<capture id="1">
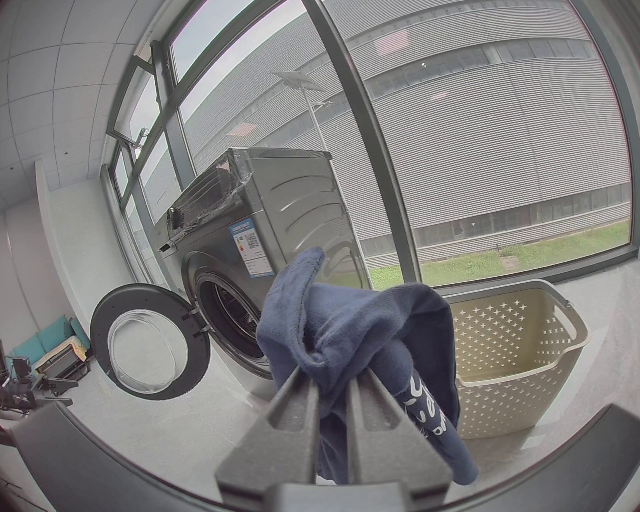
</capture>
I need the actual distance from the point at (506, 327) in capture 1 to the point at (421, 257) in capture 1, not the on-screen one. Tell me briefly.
Looks like 22.7 inches.
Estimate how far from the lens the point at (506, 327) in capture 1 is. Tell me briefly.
It's about 16.8 inches away.
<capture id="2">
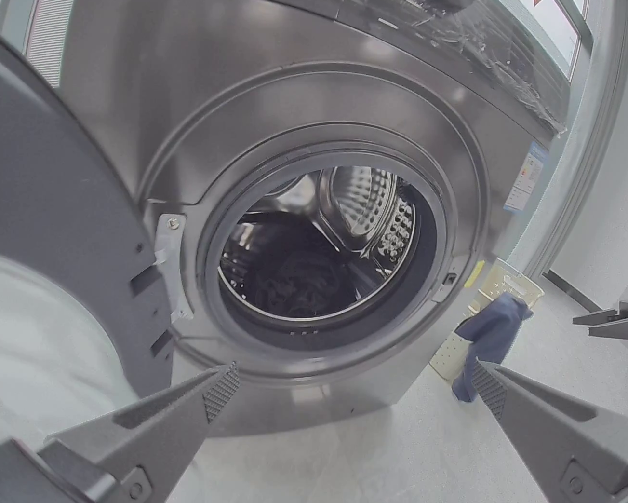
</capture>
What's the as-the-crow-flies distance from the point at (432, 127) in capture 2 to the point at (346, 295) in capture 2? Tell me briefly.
Close to 13.3 inches.
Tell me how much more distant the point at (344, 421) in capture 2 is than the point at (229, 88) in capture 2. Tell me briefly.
Approximately 15.9 inches.
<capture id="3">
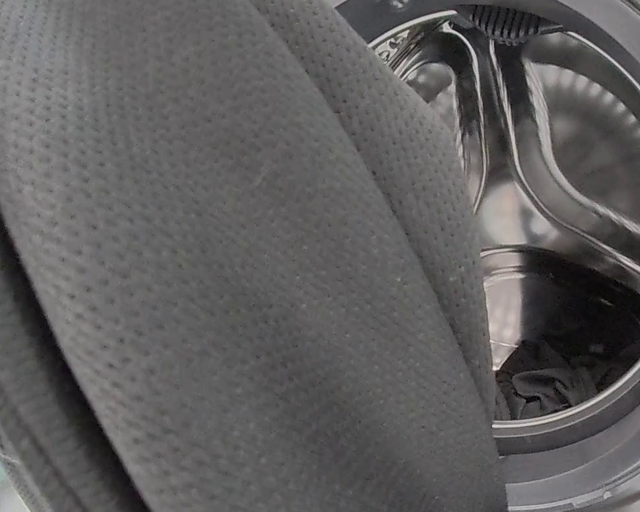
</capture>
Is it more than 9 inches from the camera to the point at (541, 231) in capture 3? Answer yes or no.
yes
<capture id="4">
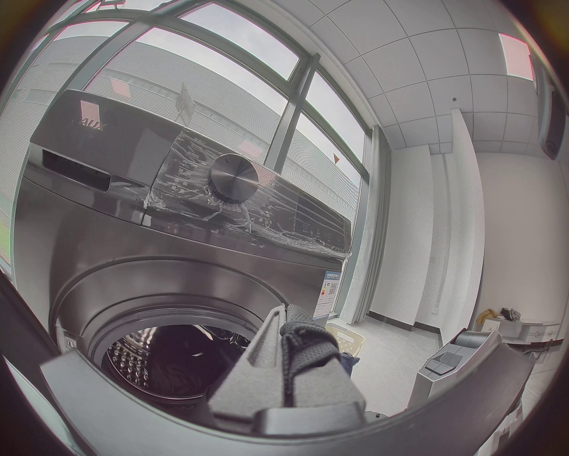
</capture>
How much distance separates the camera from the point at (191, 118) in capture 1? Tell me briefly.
Its depth is about 52.7 inches.
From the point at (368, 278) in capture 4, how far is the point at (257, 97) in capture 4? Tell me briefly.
Just about 87.3 inches.
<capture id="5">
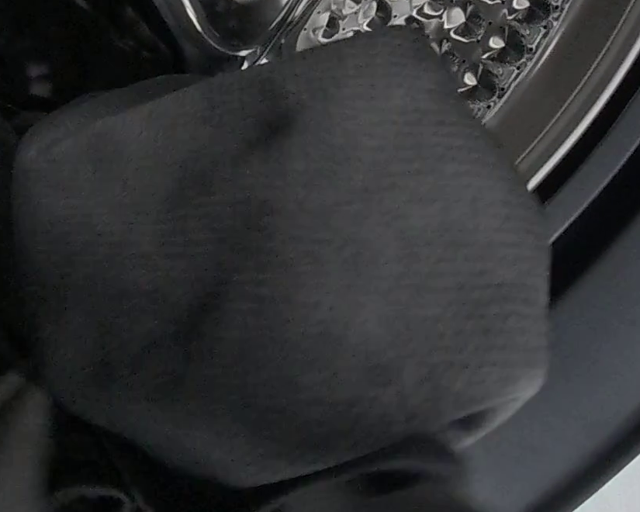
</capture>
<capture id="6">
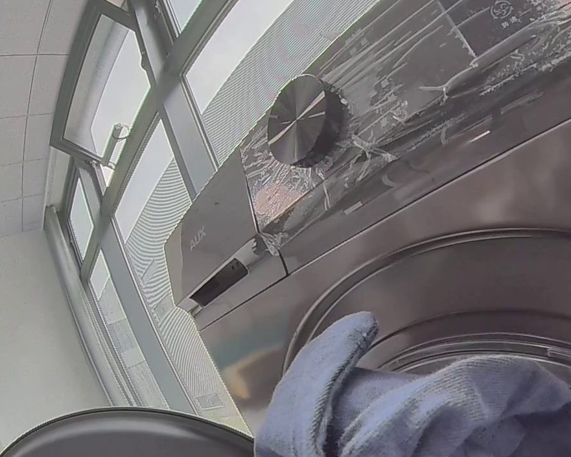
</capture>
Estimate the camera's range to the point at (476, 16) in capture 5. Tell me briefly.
That's 9.1 inches.
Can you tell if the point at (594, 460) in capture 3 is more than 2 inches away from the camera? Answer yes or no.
yes
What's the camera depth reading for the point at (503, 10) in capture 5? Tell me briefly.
Roughly 8.7 inches from the viewpoint.
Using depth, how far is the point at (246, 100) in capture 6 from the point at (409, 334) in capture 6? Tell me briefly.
approx 56.1 inches
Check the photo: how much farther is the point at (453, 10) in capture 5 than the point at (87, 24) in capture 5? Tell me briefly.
Close to 1.6 inches.
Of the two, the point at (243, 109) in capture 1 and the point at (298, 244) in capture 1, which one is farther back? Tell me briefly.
The point at (243, 109) in capture 1 is deeper.
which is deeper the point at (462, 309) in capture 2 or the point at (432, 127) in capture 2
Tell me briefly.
I'd go with the point at (462, 309) in capture 2.
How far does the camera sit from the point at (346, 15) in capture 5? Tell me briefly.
Depth: 10.7 inches.
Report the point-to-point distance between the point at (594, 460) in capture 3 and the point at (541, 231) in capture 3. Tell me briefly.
Roughly 11.8 inches in a straight line.
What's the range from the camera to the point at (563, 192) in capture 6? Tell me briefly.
Around 4.9 inches.
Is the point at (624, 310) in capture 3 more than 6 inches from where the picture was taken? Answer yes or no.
yes
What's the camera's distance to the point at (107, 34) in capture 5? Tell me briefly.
That's 8.3 inches.
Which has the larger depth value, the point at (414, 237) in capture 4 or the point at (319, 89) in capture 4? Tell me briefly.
the point at (414, 237) in capture 4
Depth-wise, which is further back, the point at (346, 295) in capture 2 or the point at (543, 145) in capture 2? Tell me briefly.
It's the point at (346, 295) in capture 2.
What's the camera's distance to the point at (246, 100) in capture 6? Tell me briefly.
It's about 57.6 inches away.
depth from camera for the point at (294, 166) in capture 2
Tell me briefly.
The depth is 8.3 inches.
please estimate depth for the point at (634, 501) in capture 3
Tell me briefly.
3.9 inches from the camera.
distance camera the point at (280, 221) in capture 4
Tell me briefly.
Somewhere near 8.5 inches.
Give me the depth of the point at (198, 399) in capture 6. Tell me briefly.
That's 86.8 inches.
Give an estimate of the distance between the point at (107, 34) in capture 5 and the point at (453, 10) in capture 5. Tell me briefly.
I get 9.1 inches.
